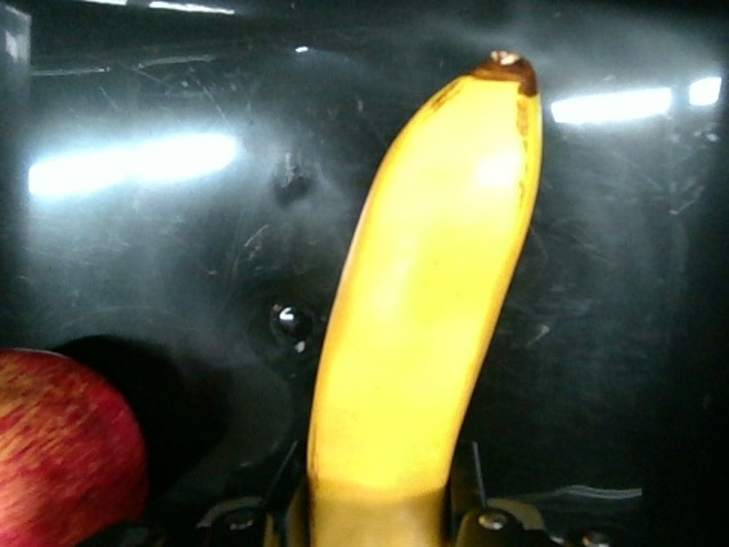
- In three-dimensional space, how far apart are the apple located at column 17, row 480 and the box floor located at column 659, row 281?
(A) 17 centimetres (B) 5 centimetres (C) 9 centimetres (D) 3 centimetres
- (A)
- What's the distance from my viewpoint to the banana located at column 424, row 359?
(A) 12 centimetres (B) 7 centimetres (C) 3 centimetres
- (A)
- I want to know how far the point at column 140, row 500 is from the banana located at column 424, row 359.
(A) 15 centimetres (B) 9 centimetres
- (B)
